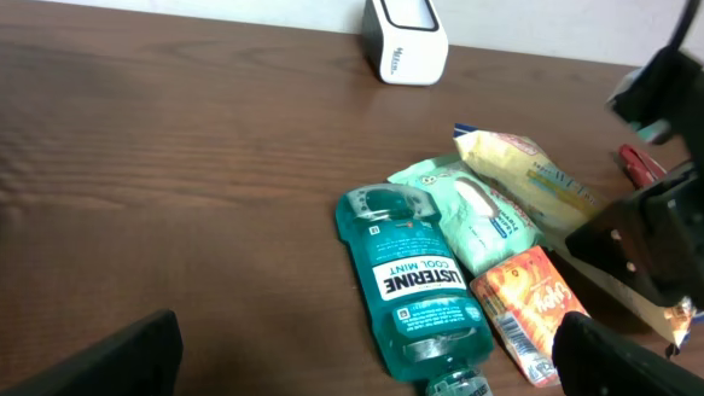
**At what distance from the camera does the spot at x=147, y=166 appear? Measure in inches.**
Depth: 12.2 in.

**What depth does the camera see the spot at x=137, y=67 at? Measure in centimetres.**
Roughly 40.8 cm from the viewpoint.

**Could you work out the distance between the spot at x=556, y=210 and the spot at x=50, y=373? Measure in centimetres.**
Around 28.6 cm.

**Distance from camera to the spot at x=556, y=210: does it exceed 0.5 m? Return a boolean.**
False

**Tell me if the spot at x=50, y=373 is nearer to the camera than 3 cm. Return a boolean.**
False

